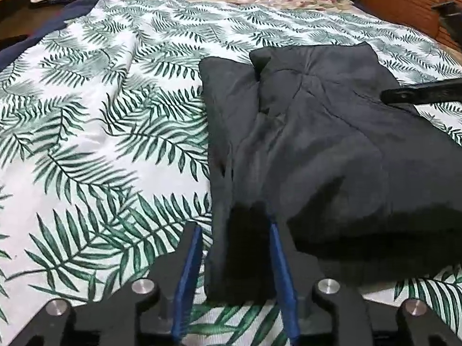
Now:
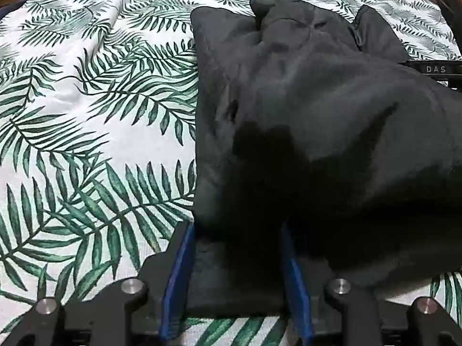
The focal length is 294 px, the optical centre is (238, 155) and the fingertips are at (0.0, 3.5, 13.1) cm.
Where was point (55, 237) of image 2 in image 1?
[101, 251]
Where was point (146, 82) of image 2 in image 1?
[164, 127]
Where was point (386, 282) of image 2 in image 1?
[367, 282]
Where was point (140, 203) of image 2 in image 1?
[168, 222]
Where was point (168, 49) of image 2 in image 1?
[180, 96]
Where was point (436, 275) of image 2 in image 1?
[402, 280]
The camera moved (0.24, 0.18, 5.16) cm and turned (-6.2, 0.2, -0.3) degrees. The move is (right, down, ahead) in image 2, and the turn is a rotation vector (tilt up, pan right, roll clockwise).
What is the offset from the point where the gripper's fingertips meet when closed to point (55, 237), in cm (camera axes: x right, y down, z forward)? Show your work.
Same point in image 1: (101, 251)
Lens distortion: too large to triangulate
Depth ≈ 12.5 cm
Right of the camera ≈ -9.4 cm
Down from the camera ≈ 4.2 cm
Offset = (right, down, depth) - fingertips = (-9.4, 4.2, 12.5) - (0.0, 3.5, 13.1) = (-9.4, 0.7, -0.6) cm
If I closed now, would that point be between the fingertips? no
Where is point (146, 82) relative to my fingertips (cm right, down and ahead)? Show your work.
Same point in image 1: (164, 127)
Lens distortion: too large to triangulate
Depth ≈ 25.7 cm
Right of the camera ≈ -8.5 cm
Down from the camera ≈ -6.8 cm
Offset = (right, down, depth) - fingertips = (-8.5, -6.8, 25.7) - (0.0, 3.5, 13.1) = (-8.5, -10.3, 12.6) cm
If I closed now, would that point be between the fingertips? no
